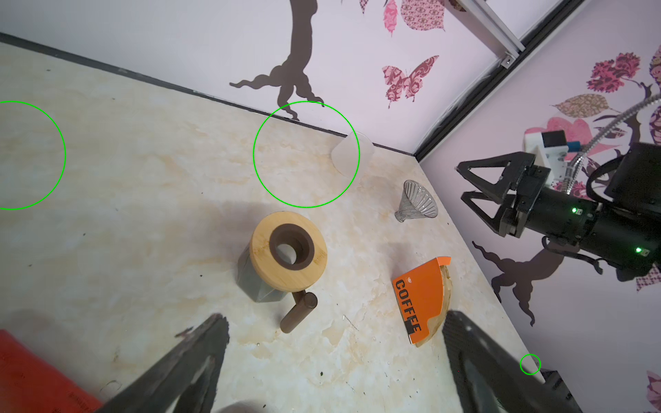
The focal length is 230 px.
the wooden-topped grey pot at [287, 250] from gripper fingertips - 23 centimetres
